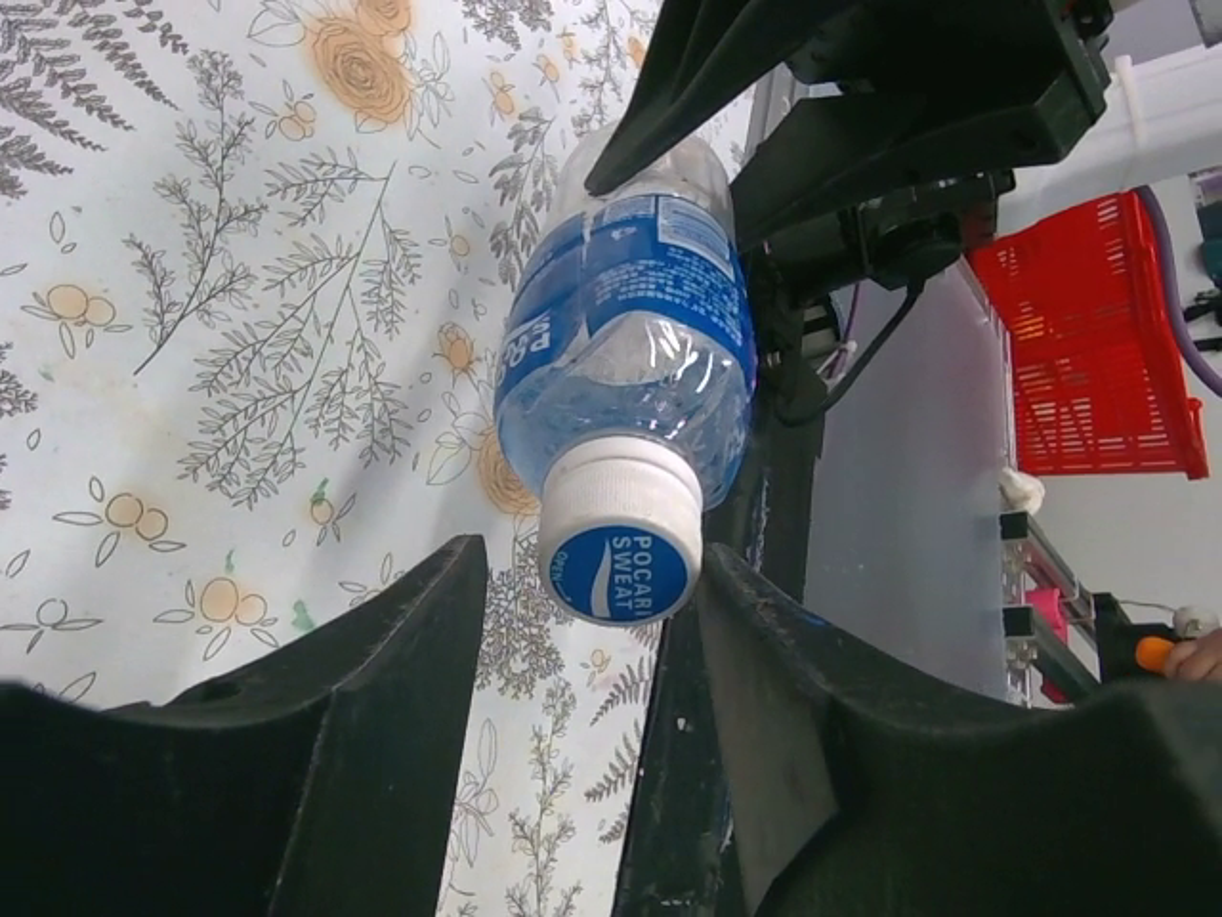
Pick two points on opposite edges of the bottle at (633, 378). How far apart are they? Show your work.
Actual size ≈ 5.8 cm
Edge pixels: (498, 361), (752, 394)
Size in pixels = √((752 − 498)² + (394 − 361)²) = 256 px
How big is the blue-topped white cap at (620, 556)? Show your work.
Actual size ≈ 3.6 cm
Edge pixels: (620, 436), (620, 625)
Size in pixels = 625 − 436 = 189 px
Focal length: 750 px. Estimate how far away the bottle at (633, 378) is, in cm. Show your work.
Distance = focal length × actual size ÷ size in pixels = 750 × 5.8 ÷ 256 = 17.0 cm
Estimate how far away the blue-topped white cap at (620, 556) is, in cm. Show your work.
Distance = focal length × actual size ÷ size in pixels = 750 × 3.6 ÷ 189 = 14.3 cm
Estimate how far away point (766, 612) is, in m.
0.108
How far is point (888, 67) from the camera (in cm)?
22.2
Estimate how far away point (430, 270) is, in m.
0.305
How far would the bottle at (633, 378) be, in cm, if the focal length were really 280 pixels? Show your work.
Distance = focal length × actual size ÷ size in pixels = 280 × 5.8 ÷ 256 = 6.3 cm
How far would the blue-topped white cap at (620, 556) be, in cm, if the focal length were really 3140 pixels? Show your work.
Distance = focal length × actual size ÷ size in pixels = 3140 × 3.6 ÷ 189 = 59.8 cm
